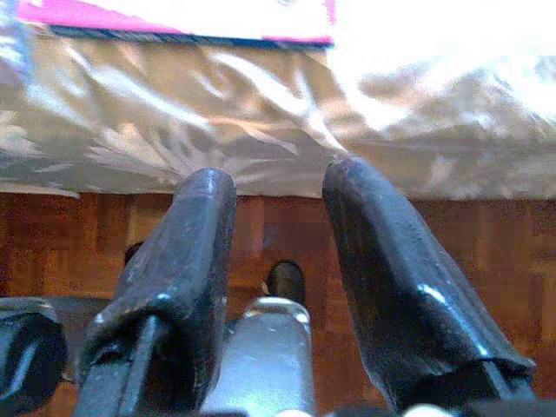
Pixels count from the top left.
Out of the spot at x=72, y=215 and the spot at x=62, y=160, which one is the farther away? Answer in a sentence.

The spot at x=72, y=215 lies farther out.

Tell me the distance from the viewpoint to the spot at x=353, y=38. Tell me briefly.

26.2 cm from the camera.

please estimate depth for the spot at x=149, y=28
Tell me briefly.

25.4 cm or so.

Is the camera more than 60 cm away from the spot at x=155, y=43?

no

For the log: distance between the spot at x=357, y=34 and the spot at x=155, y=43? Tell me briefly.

Somewhere around 15.3 cm.

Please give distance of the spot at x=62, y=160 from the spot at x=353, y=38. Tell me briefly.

Roughly 32.1 cm in a straight line.

